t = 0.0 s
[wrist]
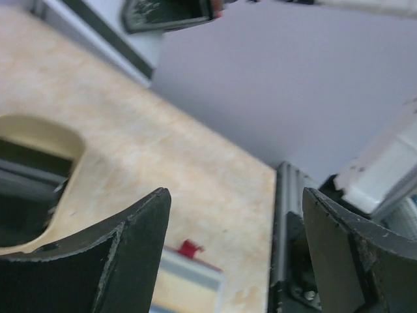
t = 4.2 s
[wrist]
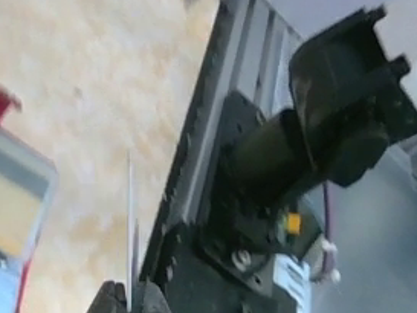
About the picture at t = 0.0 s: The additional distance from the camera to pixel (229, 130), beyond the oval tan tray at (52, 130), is 37.1 cm.
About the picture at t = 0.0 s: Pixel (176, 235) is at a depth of 39.2 cm.
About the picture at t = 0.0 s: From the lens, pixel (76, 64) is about 60.3 cm away.
